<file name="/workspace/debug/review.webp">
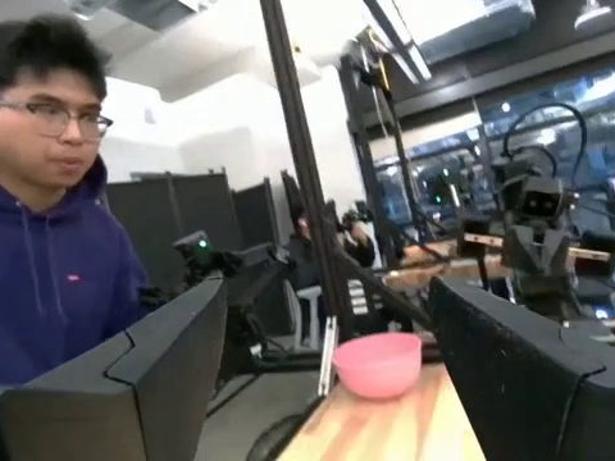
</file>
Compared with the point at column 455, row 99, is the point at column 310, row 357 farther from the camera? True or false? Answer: false
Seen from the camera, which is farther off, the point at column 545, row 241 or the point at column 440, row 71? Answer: the point at column 440, row 71
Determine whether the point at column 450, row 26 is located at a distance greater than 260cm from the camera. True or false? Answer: true
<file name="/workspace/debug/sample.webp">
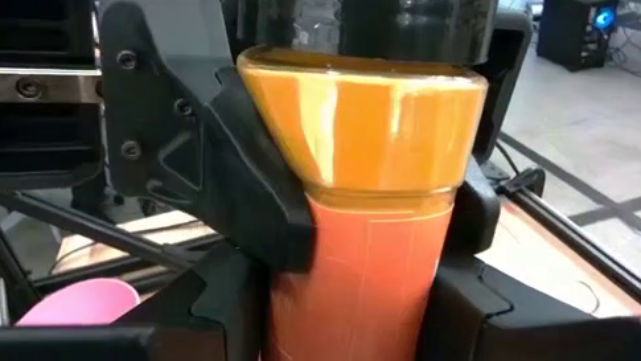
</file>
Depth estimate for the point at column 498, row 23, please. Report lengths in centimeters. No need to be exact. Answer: 15cm
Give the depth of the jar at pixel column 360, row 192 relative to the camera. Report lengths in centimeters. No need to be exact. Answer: 7cm
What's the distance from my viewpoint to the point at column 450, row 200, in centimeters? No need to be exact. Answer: 7cm
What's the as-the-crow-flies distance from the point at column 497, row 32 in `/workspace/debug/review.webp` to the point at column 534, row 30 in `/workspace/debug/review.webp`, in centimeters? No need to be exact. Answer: 37cm
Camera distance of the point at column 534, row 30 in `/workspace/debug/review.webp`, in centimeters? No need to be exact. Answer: 423cm
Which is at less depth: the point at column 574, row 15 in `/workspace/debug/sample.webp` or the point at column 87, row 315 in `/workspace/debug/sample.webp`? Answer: the point at column 87, row 315 in `/workspace/debug/sample.webp`
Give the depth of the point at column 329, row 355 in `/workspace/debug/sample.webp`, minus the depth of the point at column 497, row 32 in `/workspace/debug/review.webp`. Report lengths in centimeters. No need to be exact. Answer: -417cm
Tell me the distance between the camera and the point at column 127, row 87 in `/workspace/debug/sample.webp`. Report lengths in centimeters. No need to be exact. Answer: 10cm
